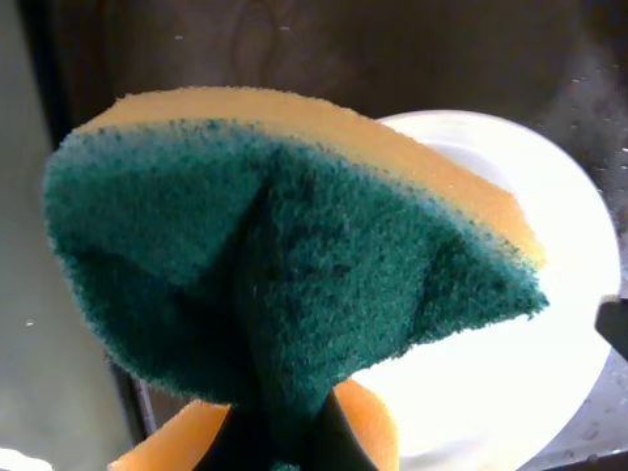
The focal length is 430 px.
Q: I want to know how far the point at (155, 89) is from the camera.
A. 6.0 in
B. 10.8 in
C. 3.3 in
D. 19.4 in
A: A. 6.0 in
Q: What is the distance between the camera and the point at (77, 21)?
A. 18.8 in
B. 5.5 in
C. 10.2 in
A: B. 5.5 in
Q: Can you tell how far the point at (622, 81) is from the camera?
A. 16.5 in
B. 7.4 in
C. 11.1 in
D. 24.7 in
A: B. 7.4 in
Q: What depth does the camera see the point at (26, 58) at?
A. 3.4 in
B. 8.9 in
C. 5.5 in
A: C. 5.5 in
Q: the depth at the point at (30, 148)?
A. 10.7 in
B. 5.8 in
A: B. 5.8 in
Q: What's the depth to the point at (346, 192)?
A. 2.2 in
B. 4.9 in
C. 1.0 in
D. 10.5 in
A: A. 2.2 in
